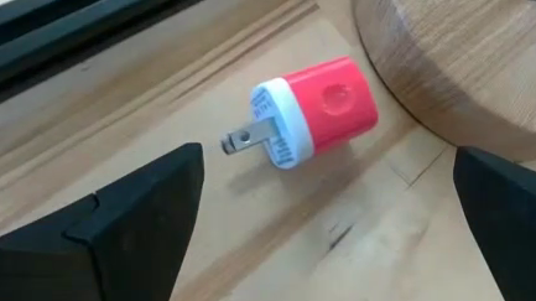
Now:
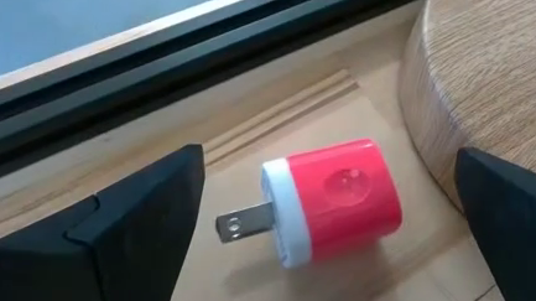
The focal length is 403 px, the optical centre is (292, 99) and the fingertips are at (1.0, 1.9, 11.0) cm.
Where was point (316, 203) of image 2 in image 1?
[315, 114]
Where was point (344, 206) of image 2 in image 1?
[336, 114]
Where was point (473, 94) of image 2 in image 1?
[426, 16]
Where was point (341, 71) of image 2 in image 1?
out of view
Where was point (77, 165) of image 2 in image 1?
[59, 97]
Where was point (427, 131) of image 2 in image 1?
[385, 48]
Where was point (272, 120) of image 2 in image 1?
[247, 41]
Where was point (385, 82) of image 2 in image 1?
[340, 2]
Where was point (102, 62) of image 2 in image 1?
out of view
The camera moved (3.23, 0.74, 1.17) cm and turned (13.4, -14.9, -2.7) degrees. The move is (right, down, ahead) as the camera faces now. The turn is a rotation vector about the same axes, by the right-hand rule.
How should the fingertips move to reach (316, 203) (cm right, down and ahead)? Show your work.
In image 1: (315, 114)
Lens distortion: small
Corrected for the turn = (315, 114) rotated by (-13.4, 14.9, 2.7) degrees = (425, 219)
Shift in x = 425 - 316 = 109 px
Pixels from centre = 425 - 292 = 133 px
Depth = (focal length * move right - pixels from centre * move ahead) / shift = (403 * 3.23 - 133 * 1.17) / 109 = (1301.69 - 155.61) / 109 = 1146.08 / 109 = 10.5 cm
Right of the camera = (x - centre x) * depth / focal length = (316 - 292) * 10.5 / 403 = 0.6 cm
Down from the camera = (y - centre y) * depth / focal length = (203 - 99) * 10.5 / 403 = 2.7 cm
Offset = (right, down, depth) - fingertips = (0.6, 2.7, 10.5) - (1.0, 1.9, 11.0) = (-0.4, 0.8, -0.5) cm
Would closing now pinch that exact spot? yes
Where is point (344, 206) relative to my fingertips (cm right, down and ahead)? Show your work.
In image 1: (336, 114)
Lens distortion: small
Corrected for the turn = (336, 114) rotated by (-13.4, 14.9, 2.7) degrees = (449, 221)
Shift in x = 449 - 344 = 105 px
Pixels from centre = 449 - 292 = 157 px
Depth = (focal length * move right - pixels from centre * move ahead) / shift = (403 * 3.23 - 157 * 1.17) / 105 = (1301.69 - 183.69) / 105 = 1118 / 105 = 10.6 cm
Right of the camera = (x - centre x) * depth / focal length = (344 - 292) * 10.6 / 403 = 1.4 cm
Down from the camera = (y - centre y) * depth / focal length = (206 - 99) * 10.6 / 403 = 2.8 cm
Offset = (right, down, depth) - fingertips = (1.4, 2.8, 10.6) - (1.0, 1.9, 11.0) = (0.4, 0.9, -0.4) cm
Would closing now pinch that exact spot? yes
